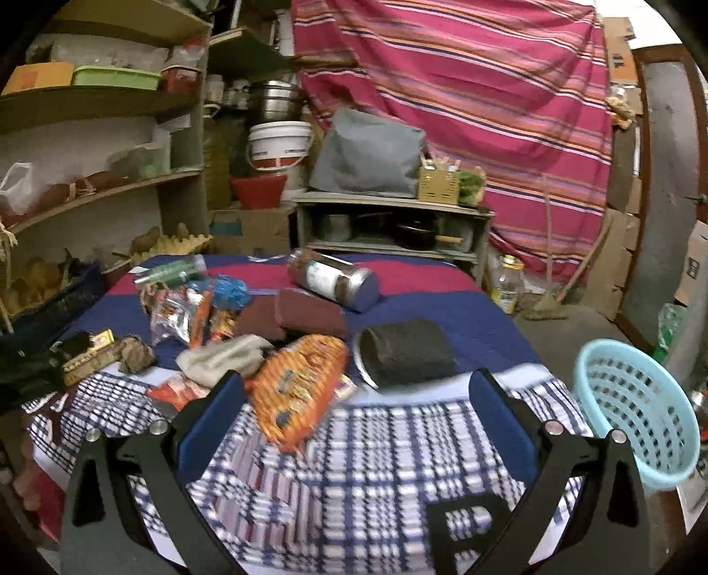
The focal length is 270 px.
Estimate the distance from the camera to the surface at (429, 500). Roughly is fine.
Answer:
14 cm.
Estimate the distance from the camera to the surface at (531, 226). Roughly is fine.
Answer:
126 cm.
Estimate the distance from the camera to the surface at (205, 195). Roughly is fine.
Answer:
88 cm.
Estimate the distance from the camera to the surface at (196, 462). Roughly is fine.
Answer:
6 cm.
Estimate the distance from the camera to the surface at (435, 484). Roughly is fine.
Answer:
15 cm.
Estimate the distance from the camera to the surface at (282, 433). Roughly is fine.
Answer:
18 cm.
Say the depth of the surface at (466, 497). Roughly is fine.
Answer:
14 cm.
